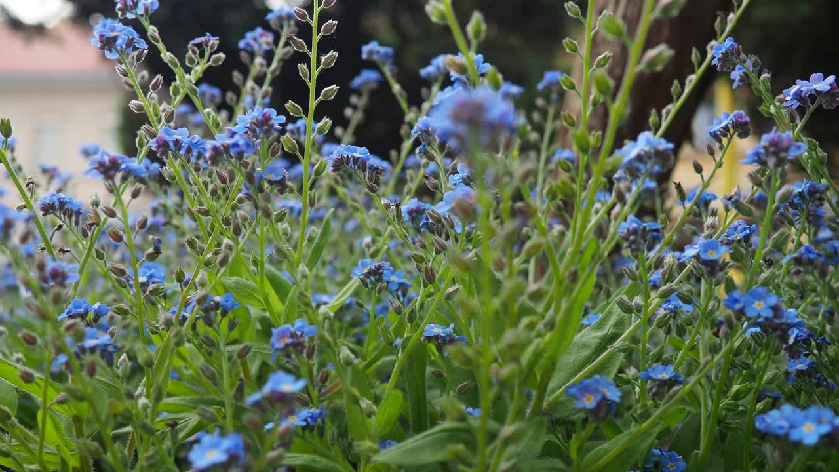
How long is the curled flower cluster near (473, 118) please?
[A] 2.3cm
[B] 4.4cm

A

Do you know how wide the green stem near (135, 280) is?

0.2cm.

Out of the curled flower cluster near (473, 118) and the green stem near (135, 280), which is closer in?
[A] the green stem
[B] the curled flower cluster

B

